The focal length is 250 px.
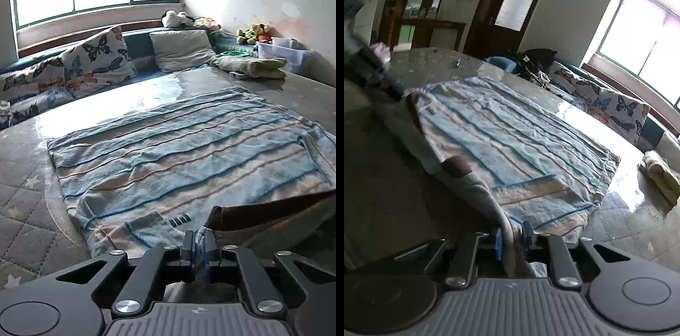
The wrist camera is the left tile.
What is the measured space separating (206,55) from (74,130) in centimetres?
193.4

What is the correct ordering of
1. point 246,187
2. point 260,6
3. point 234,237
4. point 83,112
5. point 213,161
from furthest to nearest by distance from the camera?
point 260,6, point 83,112, point 213,161, point 246,187, point 234,237

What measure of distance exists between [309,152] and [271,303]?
28.0 centimetres

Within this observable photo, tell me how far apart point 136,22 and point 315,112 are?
2496 millimetres

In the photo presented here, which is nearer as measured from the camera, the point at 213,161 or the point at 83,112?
the point at 213,161

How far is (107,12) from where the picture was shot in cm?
228.2

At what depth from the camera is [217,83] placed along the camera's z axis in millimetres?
582

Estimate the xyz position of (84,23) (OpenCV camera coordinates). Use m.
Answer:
(-0.961, -1.561, 2.218)

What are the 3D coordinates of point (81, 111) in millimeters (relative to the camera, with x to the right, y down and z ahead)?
(-187, -118, 489)

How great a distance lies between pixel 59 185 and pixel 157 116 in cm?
19.7

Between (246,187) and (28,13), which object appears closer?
(246,187)

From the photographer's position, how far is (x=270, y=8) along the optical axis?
68.50 inches

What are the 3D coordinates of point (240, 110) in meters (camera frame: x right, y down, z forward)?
(0.122, -0.098, 0.396)

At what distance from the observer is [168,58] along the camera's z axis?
2.00 meters

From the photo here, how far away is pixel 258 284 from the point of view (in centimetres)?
6.7

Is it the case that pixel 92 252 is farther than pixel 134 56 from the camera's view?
No

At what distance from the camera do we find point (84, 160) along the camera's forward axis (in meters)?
0.33

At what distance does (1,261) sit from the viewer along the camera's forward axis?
199 millimetres

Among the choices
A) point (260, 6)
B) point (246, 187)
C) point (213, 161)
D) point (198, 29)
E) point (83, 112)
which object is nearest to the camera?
point (246, 187)

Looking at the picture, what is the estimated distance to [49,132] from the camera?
42.6cm

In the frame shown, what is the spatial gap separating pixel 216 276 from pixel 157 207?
14.5 cm

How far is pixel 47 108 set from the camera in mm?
1488

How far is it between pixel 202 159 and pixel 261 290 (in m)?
0.24
